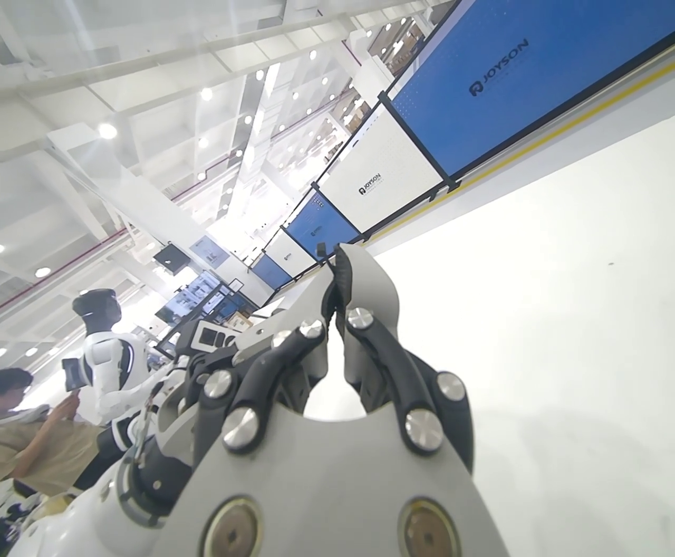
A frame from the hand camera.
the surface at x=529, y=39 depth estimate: 153.1 cm
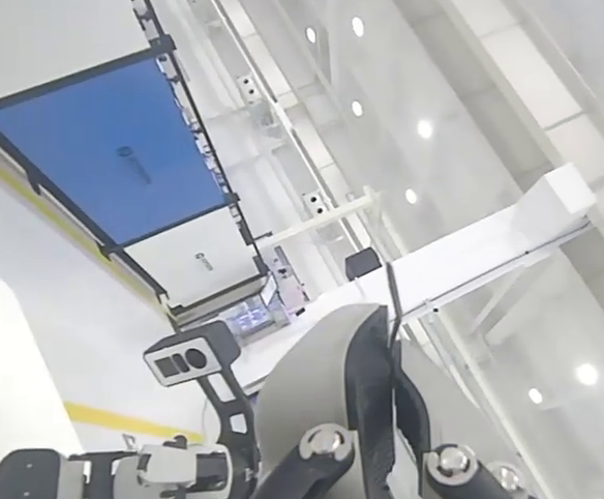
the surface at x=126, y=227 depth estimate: 320.2 cm
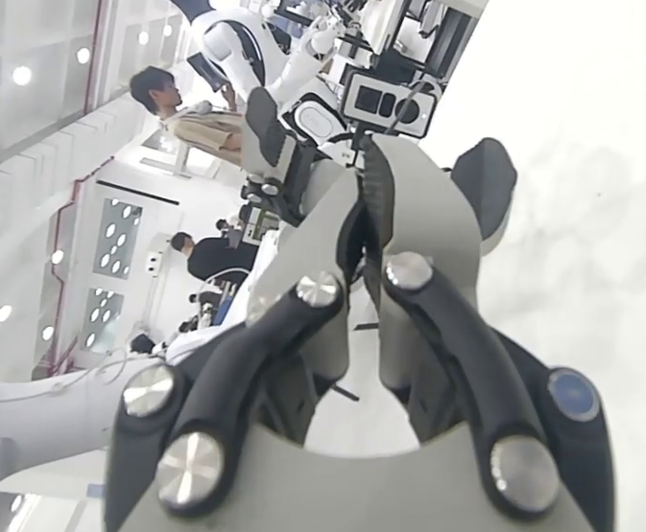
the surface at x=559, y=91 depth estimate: 29.7 cm
